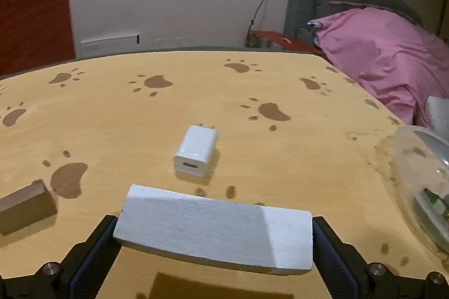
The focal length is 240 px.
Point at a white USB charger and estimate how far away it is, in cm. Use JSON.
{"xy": [195, 152], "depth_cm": 20.3}
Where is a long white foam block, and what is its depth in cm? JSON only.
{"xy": [212, 231], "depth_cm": 10.1}
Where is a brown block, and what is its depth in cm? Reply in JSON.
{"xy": [21, 212], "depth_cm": 13.9}
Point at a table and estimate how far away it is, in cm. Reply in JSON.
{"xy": [133, 103], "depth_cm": 28.5}
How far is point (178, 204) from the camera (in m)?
0.108
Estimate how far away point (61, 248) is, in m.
0.142
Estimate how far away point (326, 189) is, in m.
0.212
